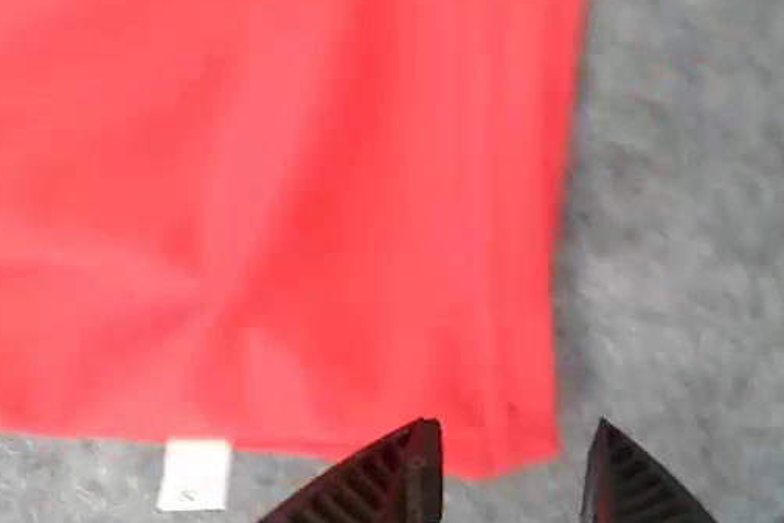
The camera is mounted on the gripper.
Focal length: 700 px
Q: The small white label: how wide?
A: 1.8 centimeters
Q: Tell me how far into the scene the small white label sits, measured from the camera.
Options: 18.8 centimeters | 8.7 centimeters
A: 18.8 centimeters
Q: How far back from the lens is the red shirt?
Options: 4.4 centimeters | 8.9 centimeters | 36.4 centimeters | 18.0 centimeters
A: 18.0 centimeters
